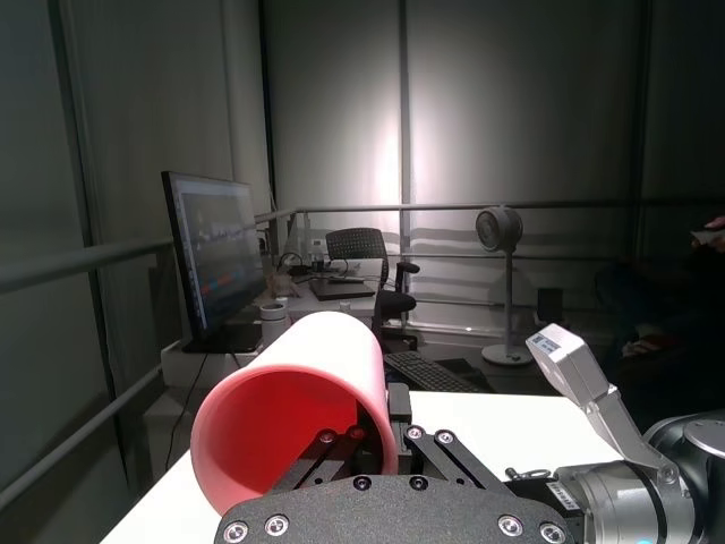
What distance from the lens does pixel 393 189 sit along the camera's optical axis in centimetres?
347.6

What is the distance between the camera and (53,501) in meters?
1.065

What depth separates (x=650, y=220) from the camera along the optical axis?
3.131 m

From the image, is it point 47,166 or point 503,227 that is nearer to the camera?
point 47,166

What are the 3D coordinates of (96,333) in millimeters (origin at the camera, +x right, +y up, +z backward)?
(-731, -174, -1229)

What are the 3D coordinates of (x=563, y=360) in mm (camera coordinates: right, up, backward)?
(122, -53, -263)

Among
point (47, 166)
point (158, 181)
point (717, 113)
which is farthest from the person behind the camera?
point (717, 113)

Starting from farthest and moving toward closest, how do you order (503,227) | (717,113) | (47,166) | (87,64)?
1. (717,113)
2. (503,227)
3. (87,64)
4. (47,166)

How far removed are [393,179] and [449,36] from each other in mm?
1081

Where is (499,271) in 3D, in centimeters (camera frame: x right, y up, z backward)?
(108.4, -0.1, -343.2)

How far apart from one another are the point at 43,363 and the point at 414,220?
2799 mm

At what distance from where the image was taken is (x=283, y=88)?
3476mm

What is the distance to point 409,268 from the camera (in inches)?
119.85

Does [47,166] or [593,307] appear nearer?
[47,166]

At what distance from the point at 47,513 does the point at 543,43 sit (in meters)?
3.568

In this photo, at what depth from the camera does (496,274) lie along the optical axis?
3.441 m

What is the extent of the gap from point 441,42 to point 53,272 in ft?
10.273

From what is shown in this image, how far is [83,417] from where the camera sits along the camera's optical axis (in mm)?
1168

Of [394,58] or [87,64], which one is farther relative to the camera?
[394,58]

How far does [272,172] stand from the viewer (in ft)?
11.901

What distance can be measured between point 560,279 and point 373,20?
2374 millimetres

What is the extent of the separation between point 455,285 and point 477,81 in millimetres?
1522

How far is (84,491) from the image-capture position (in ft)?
3.830
